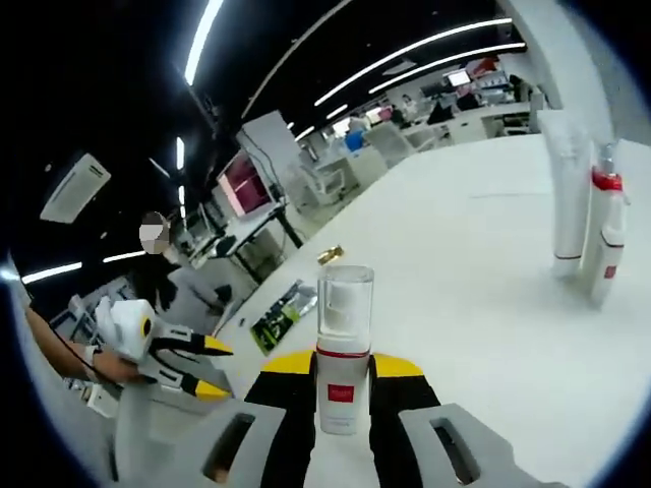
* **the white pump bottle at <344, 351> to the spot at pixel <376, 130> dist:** 1988 millimeters
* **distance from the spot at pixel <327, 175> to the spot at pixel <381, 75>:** 3418 millimeters
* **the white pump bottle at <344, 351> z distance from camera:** 97 millimeters
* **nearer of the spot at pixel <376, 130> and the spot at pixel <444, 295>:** The spot at pixel <444, 295>
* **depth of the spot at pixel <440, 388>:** 158 millimeters
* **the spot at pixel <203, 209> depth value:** 1214 millimeters
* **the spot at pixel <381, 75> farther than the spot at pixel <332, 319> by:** 3571 millimeters
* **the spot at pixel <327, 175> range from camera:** 2844 millimeters
